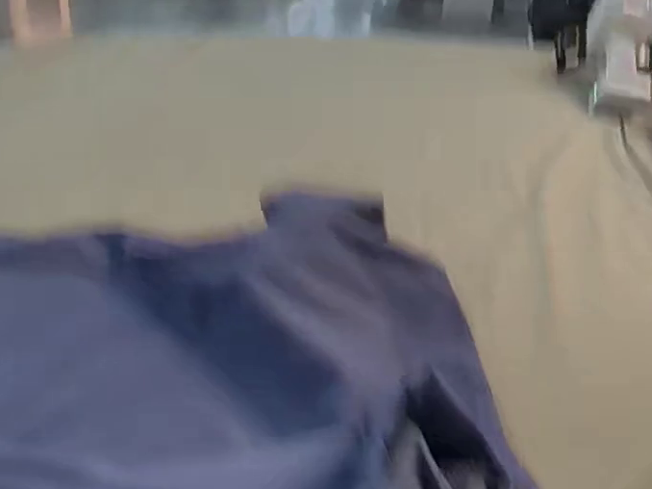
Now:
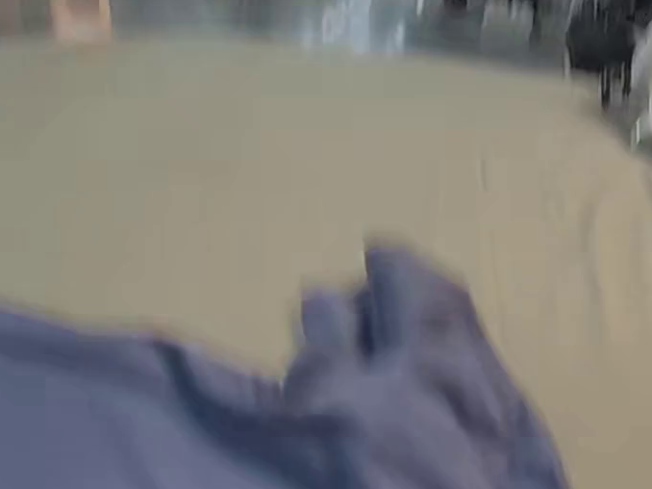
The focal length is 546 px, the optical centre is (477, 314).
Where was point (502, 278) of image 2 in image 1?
[439, 252]
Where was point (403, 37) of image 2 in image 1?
[369, 25]
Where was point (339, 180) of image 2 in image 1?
[266, 160]
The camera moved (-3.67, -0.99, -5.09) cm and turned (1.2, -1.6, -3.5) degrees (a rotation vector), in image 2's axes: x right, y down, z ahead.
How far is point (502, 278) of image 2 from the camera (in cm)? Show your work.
Same point in image 1: (439, 252)
Lens distortion: small
With the camera's turn undone = (439, 252) rotated by (-1.2, 1.6, 3.5) degrees = (458, 262)
Parallax in x = 458 − 502 = -44 px
Pixels from centre = 458 − 477 = -19 px
Depth = (focal length × move right − pixels from centre × move ahead) / parallax = (546 × (-3.67) − (-19) × (-5.09)) / (-44) = (-2003.82 − 96.71) / (-44) = -2100.53 / (-44) = 47.7 cm
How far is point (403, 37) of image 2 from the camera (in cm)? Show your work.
Same point in image 1: (369, 25)
Lens distortion: too large to triangulate
Depth ≈ 290.3 cm
